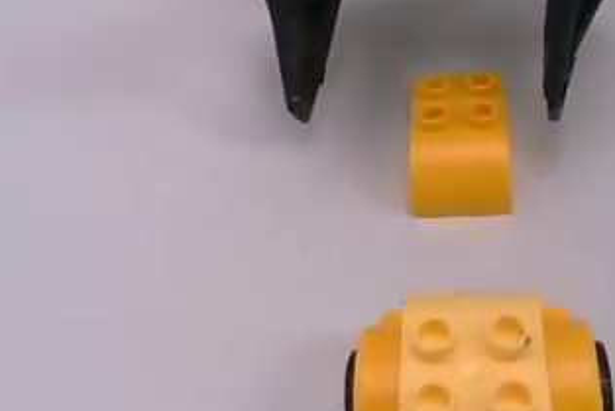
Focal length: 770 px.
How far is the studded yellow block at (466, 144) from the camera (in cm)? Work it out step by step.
True span ≈ 3.1 cm
Opposite edges: (409, 144), (509, 144)
Span in pixels = 509 − 409 = 100 px
Distance from the camera = focal length × true span ÷ span in pixels = 770 × 3.1 ÷ 100 = 23.9 cm
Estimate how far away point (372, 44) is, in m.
0.321
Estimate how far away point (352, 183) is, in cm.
26.3
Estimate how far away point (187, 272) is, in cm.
24.4
